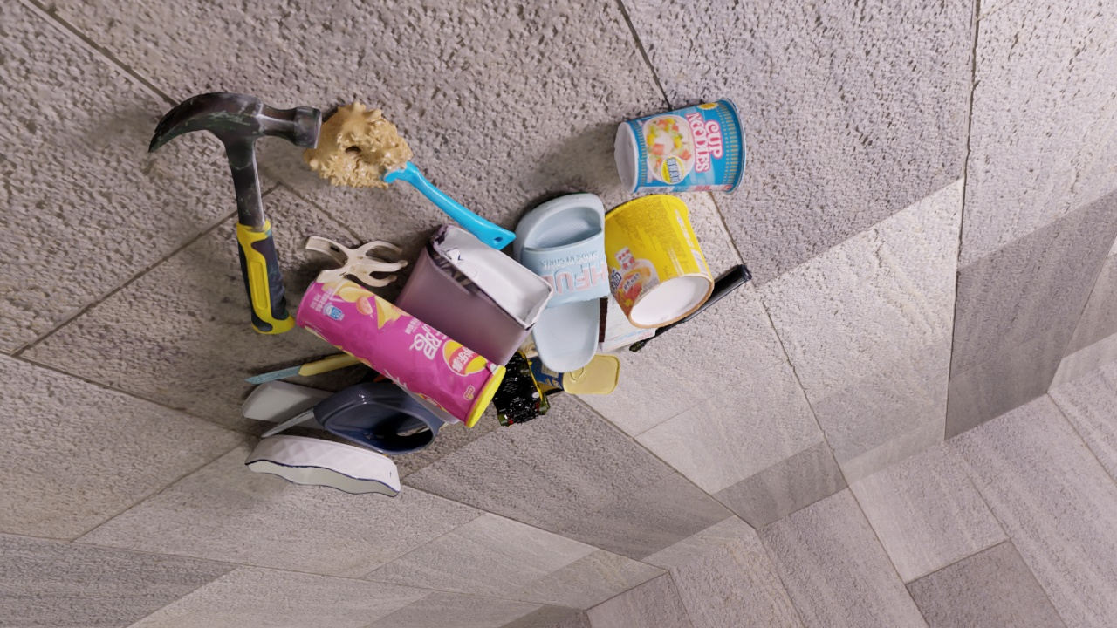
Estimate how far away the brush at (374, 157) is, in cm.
74.9
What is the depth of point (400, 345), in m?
0.787
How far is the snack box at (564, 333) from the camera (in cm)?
102.7
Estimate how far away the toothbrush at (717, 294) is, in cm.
117.0
